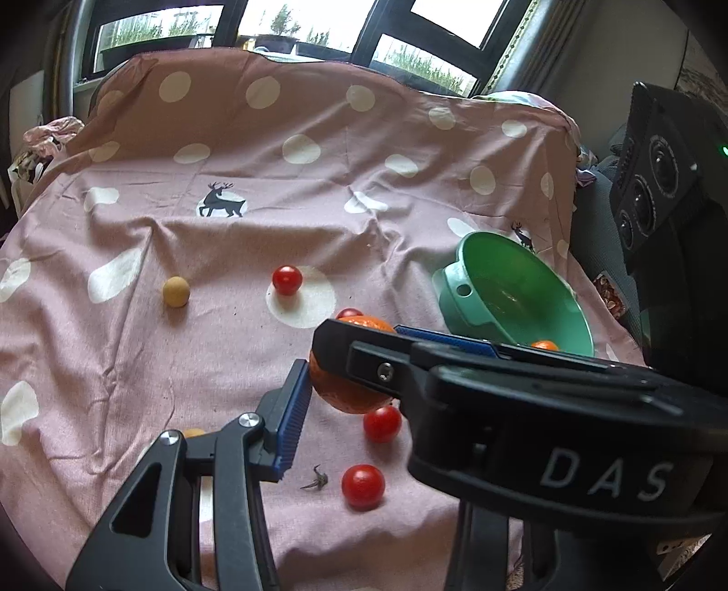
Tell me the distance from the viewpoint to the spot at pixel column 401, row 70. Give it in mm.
Roughly 1010 millimetres.
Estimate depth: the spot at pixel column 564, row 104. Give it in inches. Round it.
Looks like 33 inches.
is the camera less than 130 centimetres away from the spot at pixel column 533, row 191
Yes
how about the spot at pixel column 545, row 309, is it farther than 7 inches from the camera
Yes
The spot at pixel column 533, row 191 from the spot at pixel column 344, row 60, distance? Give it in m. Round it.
My estimate is 0.97 metres.
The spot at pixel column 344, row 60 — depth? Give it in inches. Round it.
35 inches.
